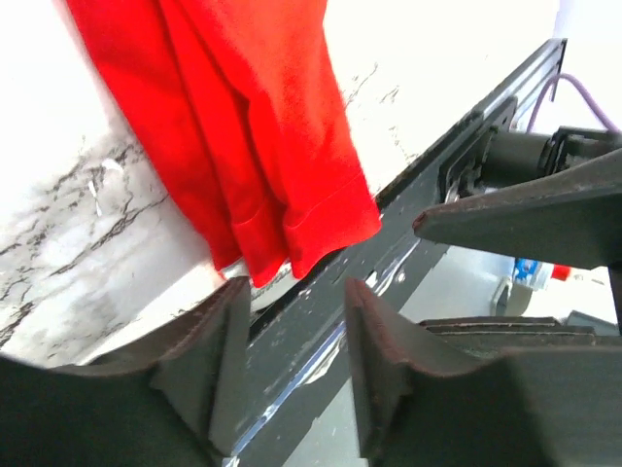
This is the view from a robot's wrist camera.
fingertips to the garment at 224,85, forward component along the gripper's axis only? Tell me briefly.
0.04 metres from the fingertips.
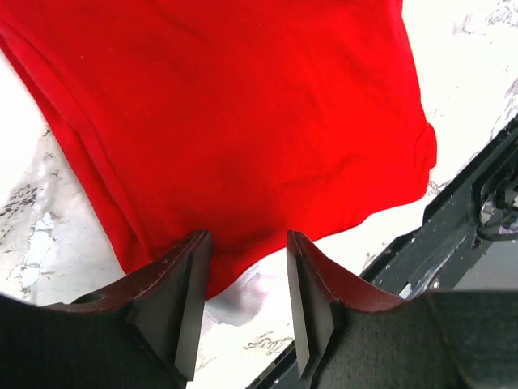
fingertips to the garment at 247,121, forward component along the gripper's axis only? Tell me briefly.
0.04 metres from the fingertips.
